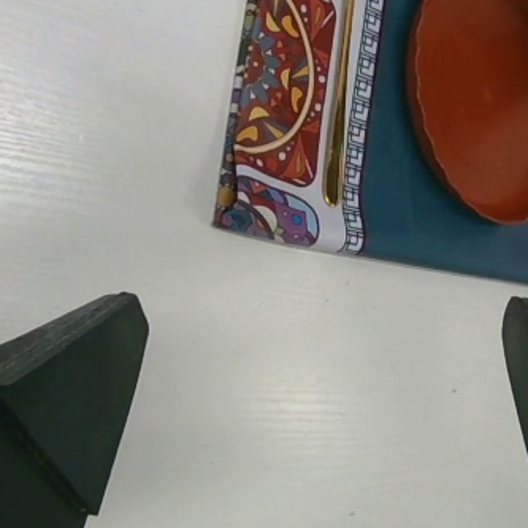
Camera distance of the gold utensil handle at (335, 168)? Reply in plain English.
The gold utensil handle at (335, 168) sits about 338 mm away.
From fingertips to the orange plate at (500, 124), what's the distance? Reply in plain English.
I'd put it at 311 mm.
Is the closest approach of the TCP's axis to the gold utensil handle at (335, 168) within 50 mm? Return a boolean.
False
